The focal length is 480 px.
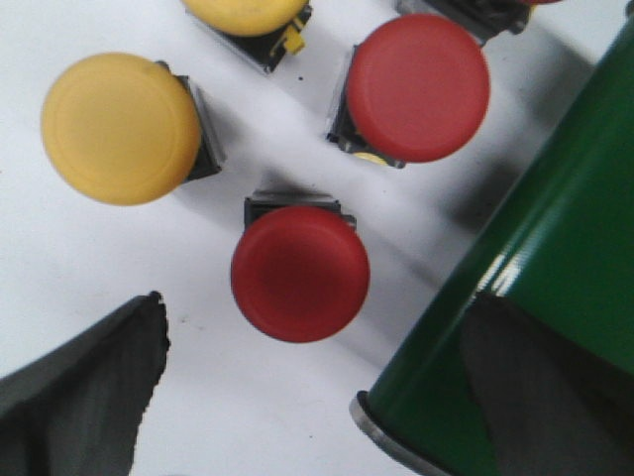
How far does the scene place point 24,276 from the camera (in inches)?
7.80

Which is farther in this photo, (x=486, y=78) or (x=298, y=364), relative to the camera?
(x=298, y=364)

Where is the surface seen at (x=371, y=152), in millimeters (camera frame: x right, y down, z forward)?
(18, -21, 164)

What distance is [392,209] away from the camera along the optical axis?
20.7 centimetres

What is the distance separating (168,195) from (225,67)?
5.6 centimetres

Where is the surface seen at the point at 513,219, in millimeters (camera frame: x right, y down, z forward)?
(58, 1, 144)

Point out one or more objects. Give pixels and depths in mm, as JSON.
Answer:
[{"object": "red button", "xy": [300, 273], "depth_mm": 130}]

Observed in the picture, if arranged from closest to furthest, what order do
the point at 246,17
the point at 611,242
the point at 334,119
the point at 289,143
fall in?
the point at 246,17
the point at 611,242
the point at 334,119
the point at 289,143

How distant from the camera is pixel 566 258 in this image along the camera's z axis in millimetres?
142

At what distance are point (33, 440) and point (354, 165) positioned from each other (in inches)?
6.20

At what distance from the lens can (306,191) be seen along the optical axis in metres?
0.203

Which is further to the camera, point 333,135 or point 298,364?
point 298,364

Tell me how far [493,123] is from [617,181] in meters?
0.073

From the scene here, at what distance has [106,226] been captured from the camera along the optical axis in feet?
0.650

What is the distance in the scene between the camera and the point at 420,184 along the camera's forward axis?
0.206 metres

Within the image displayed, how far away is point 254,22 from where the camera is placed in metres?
0.122

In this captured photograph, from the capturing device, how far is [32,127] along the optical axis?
19.0cm

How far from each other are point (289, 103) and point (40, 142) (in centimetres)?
9.9
